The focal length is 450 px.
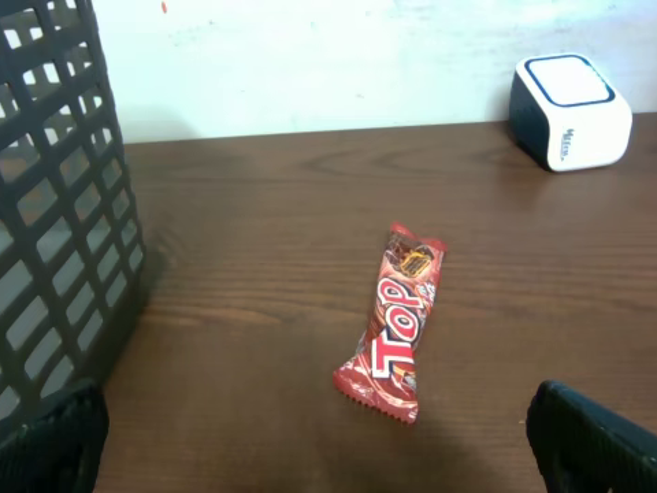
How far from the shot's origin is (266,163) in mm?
541

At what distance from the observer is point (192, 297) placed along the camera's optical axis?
0.35 m

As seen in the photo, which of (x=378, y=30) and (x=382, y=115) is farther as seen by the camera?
(x=382, y=115)

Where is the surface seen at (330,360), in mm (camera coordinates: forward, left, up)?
(297, -1, -76)

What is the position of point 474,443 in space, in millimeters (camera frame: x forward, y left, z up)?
(246, -80, -108)

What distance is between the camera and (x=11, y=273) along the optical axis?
0.20m

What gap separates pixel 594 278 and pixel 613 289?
15 millimetres

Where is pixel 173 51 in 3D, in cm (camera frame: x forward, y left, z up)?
(55.5, 19.7, 24.8)

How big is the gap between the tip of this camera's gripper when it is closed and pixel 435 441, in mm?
181

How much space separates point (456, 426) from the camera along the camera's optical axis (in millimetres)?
255

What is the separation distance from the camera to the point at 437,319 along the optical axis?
32.1 cm

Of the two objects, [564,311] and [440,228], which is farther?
[440,228]

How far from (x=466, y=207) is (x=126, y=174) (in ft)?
0.99

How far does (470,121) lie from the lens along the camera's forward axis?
60.2 centimetres

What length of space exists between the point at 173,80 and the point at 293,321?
1.348 feet

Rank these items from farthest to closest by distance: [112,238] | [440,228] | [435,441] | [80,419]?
[440,228]
[112,238]
[435,441]
[80,419]

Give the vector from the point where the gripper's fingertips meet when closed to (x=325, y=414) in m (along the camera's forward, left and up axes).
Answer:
(0.170, -0.002, -0.066)

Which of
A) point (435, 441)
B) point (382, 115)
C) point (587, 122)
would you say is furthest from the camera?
point (382, 115)

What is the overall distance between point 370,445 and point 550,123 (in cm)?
36.2

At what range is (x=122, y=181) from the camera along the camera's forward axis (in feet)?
0.98

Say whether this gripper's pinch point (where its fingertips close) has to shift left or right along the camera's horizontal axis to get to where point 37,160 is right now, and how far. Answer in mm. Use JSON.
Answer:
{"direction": "left", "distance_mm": 137}

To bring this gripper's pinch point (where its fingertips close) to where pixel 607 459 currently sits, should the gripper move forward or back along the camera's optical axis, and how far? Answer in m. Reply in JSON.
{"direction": "back", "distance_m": 0.023}

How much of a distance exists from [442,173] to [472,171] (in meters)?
0.03

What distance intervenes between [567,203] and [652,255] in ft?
0.29

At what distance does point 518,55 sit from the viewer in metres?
0.55

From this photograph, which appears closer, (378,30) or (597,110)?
(597,110)

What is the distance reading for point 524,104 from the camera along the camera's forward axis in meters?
0.50
